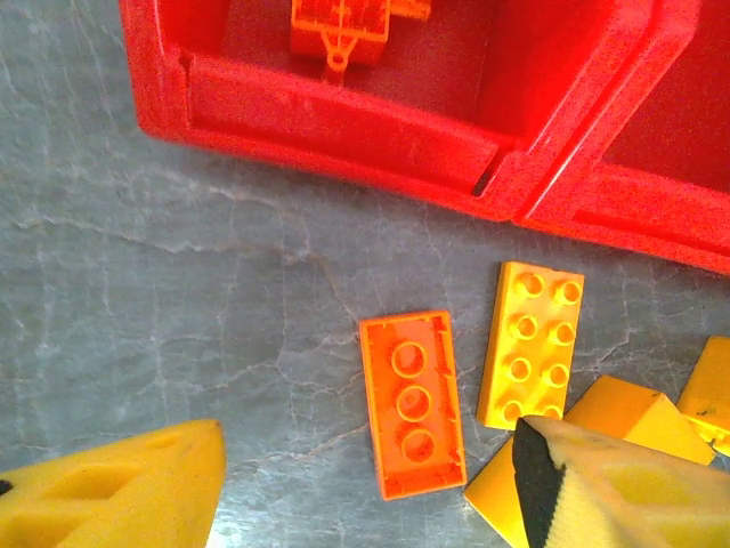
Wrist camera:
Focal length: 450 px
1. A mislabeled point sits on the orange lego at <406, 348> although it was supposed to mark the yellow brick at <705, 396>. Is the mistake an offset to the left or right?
left
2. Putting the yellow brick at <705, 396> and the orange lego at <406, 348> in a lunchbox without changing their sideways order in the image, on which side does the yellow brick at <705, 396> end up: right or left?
right
